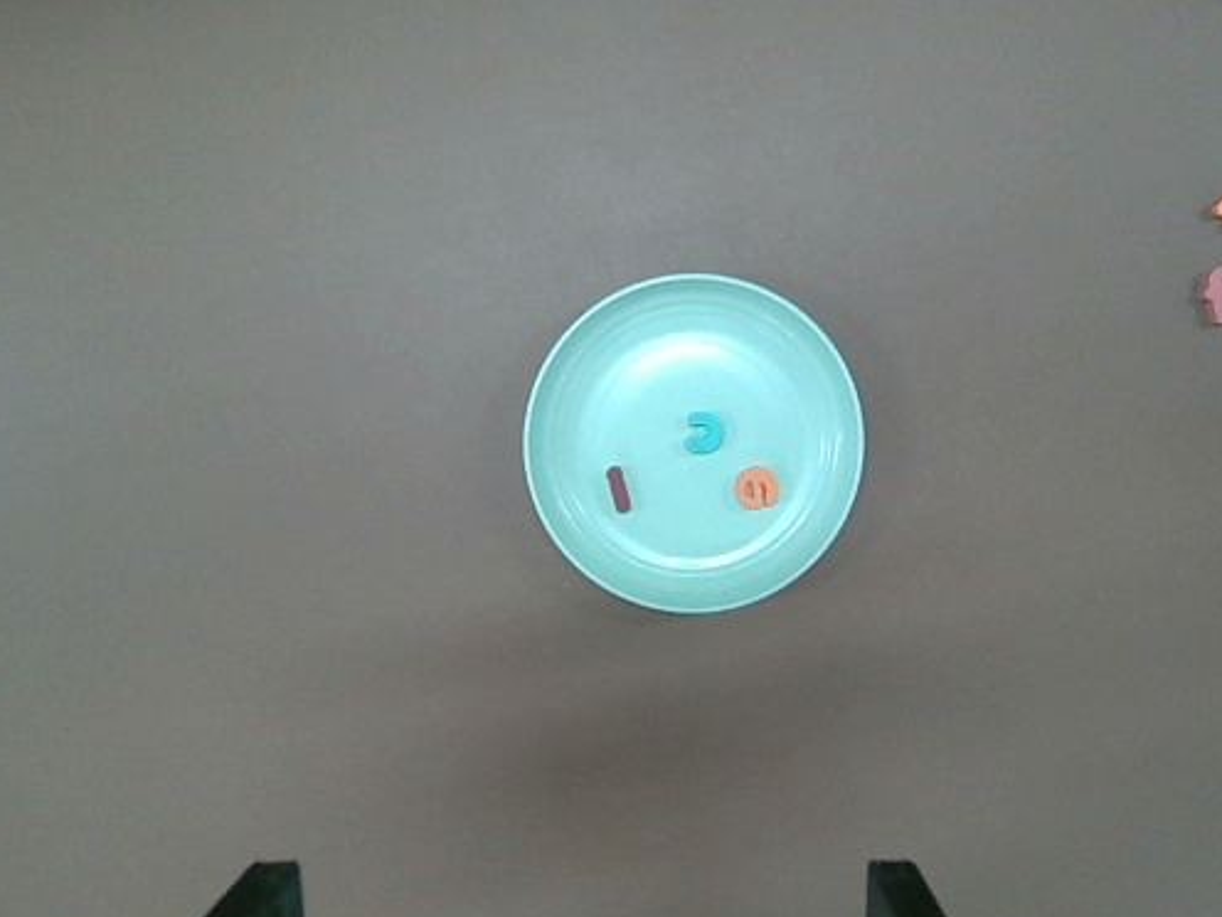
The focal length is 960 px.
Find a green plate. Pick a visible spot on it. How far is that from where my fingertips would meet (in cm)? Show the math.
Where the fingertips would meet: at (588, 882), depth ≈ 16.4 cm
Green plate: at (691, 334), depth ≈ 56.5 cm
Ahead = object depth - fingertip depth = 56.5 - 16.4 = 40.1 cm
Right of the fingertips ≈ 3.6 cm
Down from the fingertips ≈ -17.3 cm
Distance = sqrt(ahead^2 + right^2 + down^2) = sqrt(40.1^2 + 3.6^2 + (-17.3)^2) = 43.8 cm
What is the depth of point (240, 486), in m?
0.581
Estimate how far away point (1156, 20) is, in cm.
54.5
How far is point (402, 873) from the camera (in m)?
0.618
